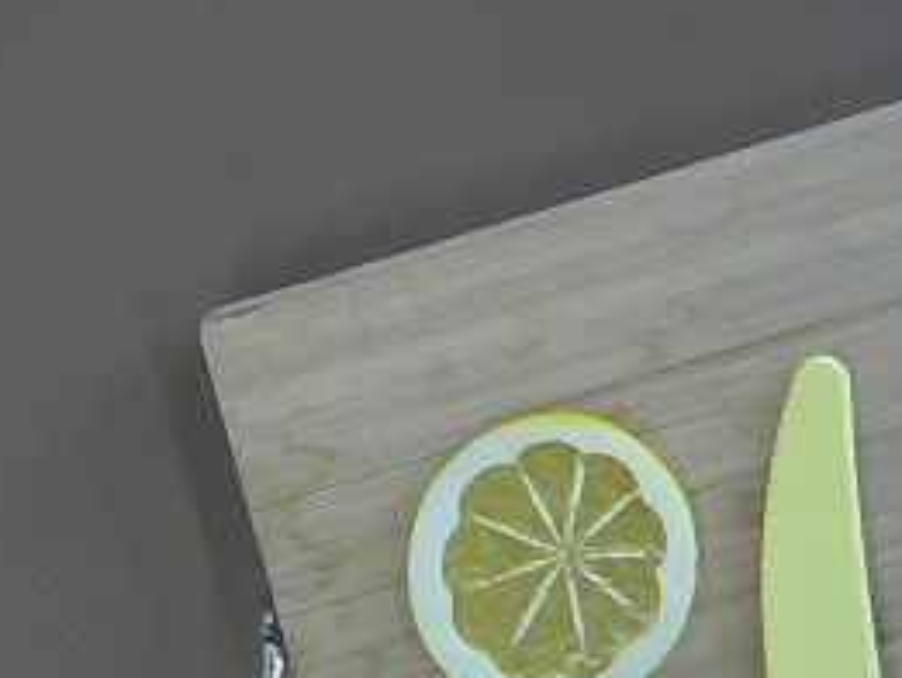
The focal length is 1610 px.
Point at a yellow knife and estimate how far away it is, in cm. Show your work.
Location: (820, 652)
Edge pixels: (770, 669), (876, 654)
Size in pixels = √((876 - 770)² + (669 - 654)²) = 107 px
True size ≈ 2.1 cm
Distance = focal length × true size / size in pixels = 1610 × 2.1 / 107 = 31.6 cm
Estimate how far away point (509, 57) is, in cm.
34.7
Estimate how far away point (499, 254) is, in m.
0.329
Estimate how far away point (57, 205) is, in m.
0.340
